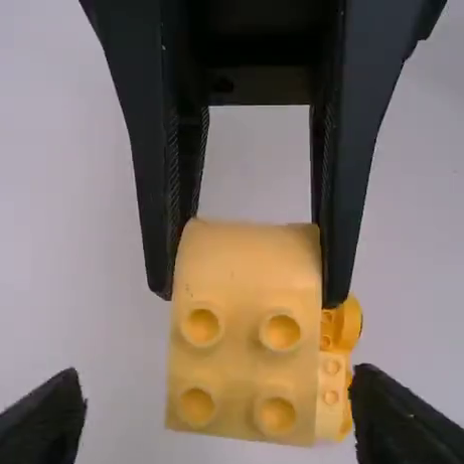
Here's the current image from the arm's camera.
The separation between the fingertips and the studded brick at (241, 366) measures 1.8 cm.
